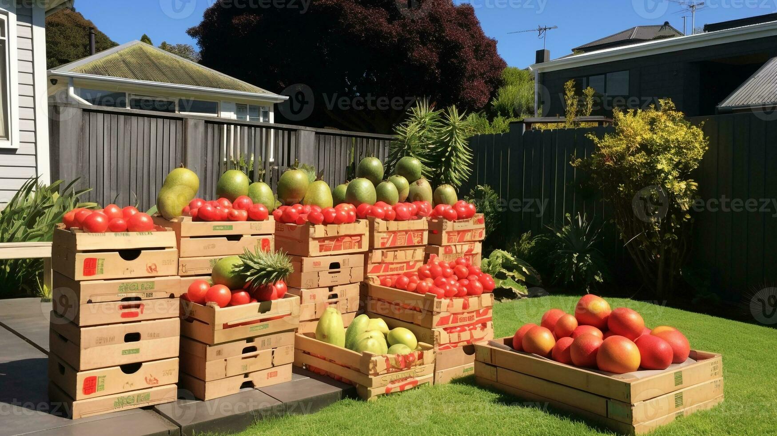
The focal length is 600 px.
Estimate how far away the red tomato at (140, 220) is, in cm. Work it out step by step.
Opposite edges: (127, 222), (153, 222)
Physical size ≈ 16.5 cm
Size in the image = 153 − 127 = 26 px
Distance = focal length × physical size / size in the image = 600 × 16.5 / 26 = 380.8 cm
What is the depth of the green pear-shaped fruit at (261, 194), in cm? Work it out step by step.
Opposite edges: (248, 187), (275, 201)
Physical size ≈ 28.3 cm
Size in the image = √((275 − 248)² + (201 − 187)²) = 30 px
Distance = focal length × physical size / size in the image = 600 × 28.3 / 30 = 566.0 cm
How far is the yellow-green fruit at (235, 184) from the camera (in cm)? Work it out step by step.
Opposite edges: (216, 185), (249, 185)
Physical size ≈ 30.0 cm
Size in the image = 249 − 216 = 33 px
Distance = focal length × physical size / size in the image = 600 × 30.0 / 33 = 545.5 cm
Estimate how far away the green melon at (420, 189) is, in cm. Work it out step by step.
Opposite edges: (422, 177), (422, 201)
Physical size ≈ 27.6 cm
Size in the image = 201 − 177 = 24 px
Distance = focal length × physical size / size in the image = 600 × 27.6 / 24 = 690.0 cm
